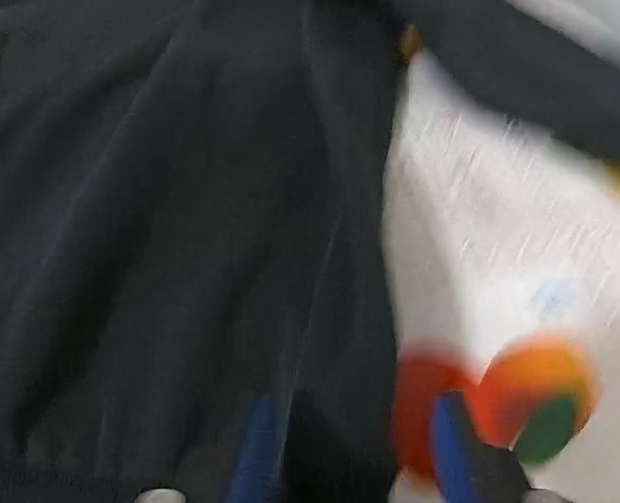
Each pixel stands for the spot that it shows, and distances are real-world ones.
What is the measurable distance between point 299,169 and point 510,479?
0.166 m

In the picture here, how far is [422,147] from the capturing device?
247 millimetres

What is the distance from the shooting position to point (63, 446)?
0.472 ft

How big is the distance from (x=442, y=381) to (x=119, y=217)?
131 millimetres

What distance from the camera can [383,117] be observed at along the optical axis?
253mm

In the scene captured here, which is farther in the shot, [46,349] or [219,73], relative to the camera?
[219,73]

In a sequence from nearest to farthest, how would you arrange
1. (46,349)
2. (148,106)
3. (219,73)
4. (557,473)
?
(557,473), (46,349), (148,106), (219,73)

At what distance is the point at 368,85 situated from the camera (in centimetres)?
26.1

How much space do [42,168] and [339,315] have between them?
0.520 feet

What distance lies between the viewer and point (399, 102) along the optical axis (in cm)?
27.1

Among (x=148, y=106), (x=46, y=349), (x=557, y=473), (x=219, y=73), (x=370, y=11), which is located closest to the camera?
(x=557, y=473)

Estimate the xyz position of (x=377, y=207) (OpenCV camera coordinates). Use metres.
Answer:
(0.026, -0.017, 0.197)

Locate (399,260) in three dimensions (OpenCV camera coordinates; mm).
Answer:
(34, 3, 201)

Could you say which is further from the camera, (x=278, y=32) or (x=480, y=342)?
(x=278, y=32)

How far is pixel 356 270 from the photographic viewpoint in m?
0.173

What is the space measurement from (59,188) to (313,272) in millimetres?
120

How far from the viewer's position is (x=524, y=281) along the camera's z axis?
19.3 centimetres

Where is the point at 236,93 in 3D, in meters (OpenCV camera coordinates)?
(-0.037, -0.079, 0.251)

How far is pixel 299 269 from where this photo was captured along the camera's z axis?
188 mm

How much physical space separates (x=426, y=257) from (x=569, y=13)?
1.094 ft

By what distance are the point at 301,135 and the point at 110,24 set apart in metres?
0.233

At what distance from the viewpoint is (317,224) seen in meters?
0.201

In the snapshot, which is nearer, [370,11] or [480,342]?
[480,342]
